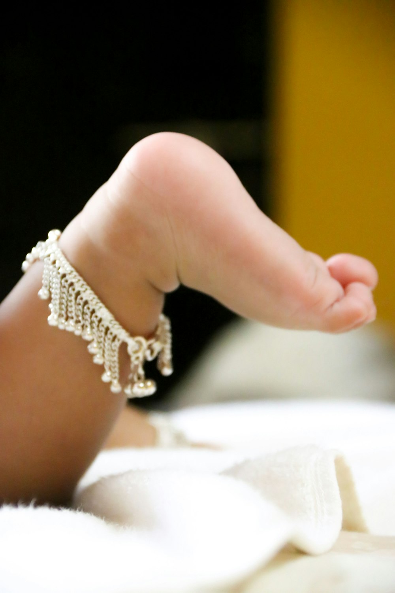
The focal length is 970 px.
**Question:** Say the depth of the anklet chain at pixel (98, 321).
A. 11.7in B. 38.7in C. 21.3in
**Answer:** A

